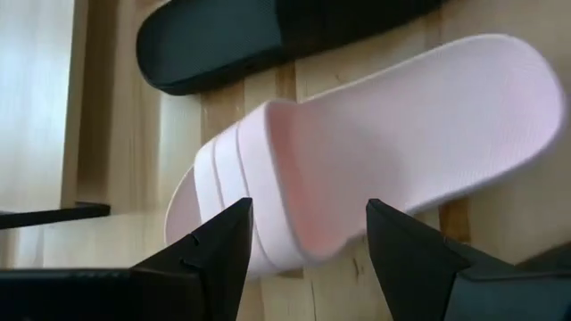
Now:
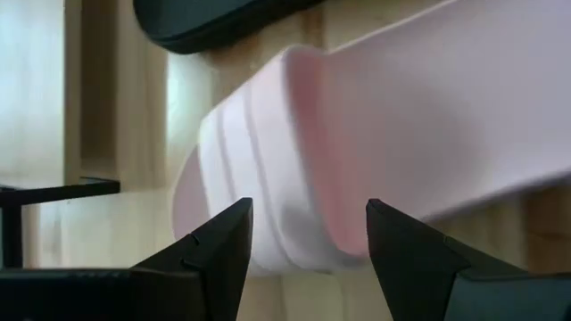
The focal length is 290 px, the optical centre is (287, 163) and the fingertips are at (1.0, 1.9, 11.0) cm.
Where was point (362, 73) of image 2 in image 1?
[324, 117]
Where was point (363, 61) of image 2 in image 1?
[325, 108]
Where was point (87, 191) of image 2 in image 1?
[79, 214]
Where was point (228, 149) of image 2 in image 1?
[220, 174]
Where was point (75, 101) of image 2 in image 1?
[77, 133]
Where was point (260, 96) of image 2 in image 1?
[246, 132]
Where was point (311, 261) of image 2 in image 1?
[289, 263]
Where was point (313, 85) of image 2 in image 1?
[287, 126]
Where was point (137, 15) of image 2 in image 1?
[139, 64]
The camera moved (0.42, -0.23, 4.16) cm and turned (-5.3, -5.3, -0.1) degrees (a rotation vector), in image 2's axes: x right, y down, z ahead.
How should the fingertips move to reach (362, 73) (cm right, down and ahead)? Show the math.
In image 1: (324, 117)
Lens distortion: small
Corrected for the turn = (324, 117) rotated by (5.3, 5.3, 0.1) degrees = (353, 88)
Parallax in y = 88 - 73 = 15 px
Pixels from centre = 88 - 163 = -75 px
Depth = (focal length * move down - pixels from centre * move ahead) / parallax = (290 * (-0.23) - (-75) * 4.16) / 15 = (-66.7 - (-312)) / 15 = 245.3 / 15 = 16.4 cm
Right of the camera = (x - centre x) * depth / focal length = (362 - 287) * 16.4 / 290 = 4.2 cm
Down from the camera = (y - centre y) * depth / focal length = (73 - 163) * 16.4 / 290 = -5.1 cm
Offset = (right, down, depth) - fingertips = (4.2, -5.1, 16.4) - (1.0, 1.9, 11.0) = (3.2, -7.0, 5.4) cm
If I closed now, would that point be between the fingertips? no
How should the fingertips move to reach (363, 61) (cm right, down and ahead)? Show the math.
In image 1: (325, 108)
Lens distortion: small
Corrected for the turn = (325, 108) rotated by (5.3, 5.3, 0.1) degrees = (354, 79)
Parallax in y = 79 - 61 = 18 px
Pixels from centre = 79 - 163 = -84 px
Depth = (focal length * move down - pixels from centre * move ahead) / parallax = (290 * (-0.23) - (-84) * 4.16) / 18 = (-66.7 - (-349.44)) / 18 = 282.74 / 18 = 15.7 cm
Right of the camera = (x - centre x) * depth / focal length = (363 - 287) * 15.7 / 290 = 4.1 cm
Down from the camera = (y - centre y) * depth / focal length = (61 - 163) * 15.7 / 290 = -5.5 cm
Offset = (right, down, depth) - fingertips = (4.1, -5.5, 15.7) - (1.0, 1.9, 11.0) = (3.1, -7.4, 4.7) cm
If I closed now, would that point be between the fingertips? no
